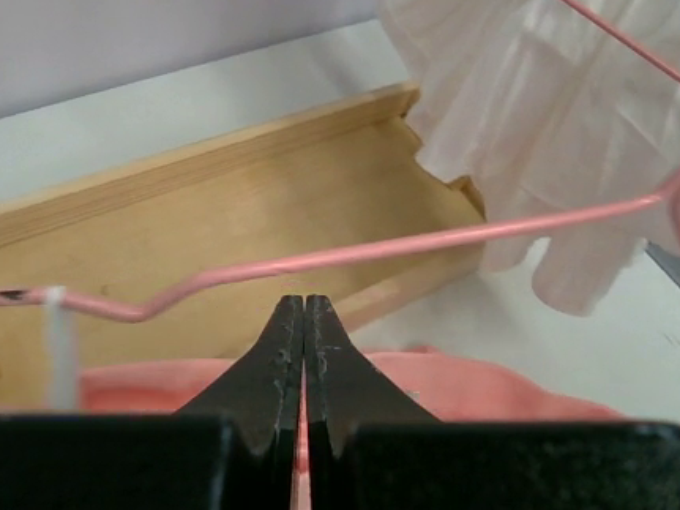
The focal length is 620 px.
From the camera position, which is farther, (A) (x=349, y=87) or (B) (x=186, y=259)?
(A) (x=349, y=87)

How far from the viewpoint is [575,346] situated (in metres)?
0.654

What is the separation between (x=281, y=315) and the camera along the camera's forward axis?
13.0 cm

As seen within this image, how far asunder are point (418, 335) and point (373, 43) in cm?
43.4

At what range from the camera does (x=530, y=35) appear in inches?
15.81

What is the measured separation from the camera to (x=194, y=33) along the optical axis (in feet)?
2.329

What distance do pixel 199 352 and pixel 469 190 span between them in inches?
14.33

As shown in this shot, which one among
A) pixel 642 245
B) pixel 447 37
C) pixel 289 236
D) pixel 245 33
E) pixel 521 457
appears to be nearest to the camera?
pixel 521 457

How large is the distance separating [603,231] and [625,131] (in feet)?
0.249

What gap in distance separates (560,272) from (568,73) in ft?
0.491

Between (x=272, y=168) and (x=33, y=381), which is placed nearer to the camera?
(x=33, y=381)

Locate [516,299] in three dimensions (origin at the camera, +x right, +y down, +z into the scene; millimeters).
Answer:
(188, 47, 670)

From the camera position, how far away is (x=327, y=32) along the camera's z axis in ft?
2.735

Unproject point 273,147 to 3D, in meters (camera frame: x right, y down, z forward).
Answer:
(-0.074, -0.120, 0.684)

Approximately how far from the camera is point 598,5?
375 mm

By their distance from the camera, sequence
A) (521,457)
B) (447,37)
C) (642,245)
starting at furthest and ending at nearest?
1. (447,37)
2. (642,245)
3. (521,457)

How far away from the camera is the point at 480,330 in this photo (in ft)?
2.090

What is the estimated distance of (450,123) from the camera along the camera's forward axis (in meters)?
0.459

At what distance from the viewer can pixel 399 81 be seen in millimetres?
816

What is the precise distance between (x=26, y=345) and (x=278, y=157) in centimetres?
32.8

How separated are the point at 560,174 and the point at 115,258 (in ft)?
1.317

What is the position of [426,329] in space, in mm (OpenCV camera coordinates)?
(86, 74, 624)

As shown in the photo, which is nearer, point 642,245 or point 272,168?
point 642,245
